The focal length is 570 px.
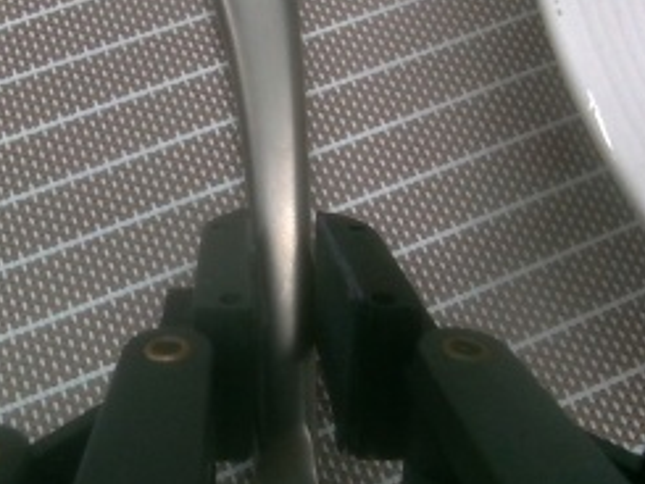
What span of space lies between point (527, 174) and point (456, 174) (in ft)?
0.049

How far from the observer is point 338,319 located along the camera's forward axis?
82 millimetres

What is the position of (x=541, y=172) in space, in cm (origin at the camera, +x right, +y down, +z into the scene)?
(4.4, -1.5, 12.6)

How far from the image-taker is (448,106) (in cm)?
12.5

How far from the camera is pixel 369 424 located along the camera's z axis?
0.079 m

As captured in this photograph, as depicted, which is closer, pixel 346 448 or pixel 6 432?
pixel 6 432

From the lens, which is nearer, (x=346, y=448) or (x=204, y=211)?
(x=346, y=448)

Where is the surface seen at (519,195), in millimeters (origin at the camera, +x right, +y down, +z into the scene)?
(39, -10, 124)

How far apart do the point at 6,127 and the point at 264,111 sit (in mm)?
54

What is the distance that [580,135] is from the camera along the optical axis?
129mm

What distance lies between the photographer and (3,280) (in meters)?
0.101

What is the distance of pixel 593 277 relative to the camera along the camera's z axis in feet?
0.405

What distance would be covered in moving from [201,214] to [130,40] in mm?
41

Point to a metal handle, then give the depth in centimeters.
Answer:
[269,106], 10.4 centimeters

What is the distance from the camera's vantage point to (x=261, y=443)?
3.48 inches

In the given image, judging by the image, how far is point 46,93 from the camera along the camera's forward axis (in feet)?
0.362

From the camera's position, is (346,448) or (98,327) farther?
(98,327)
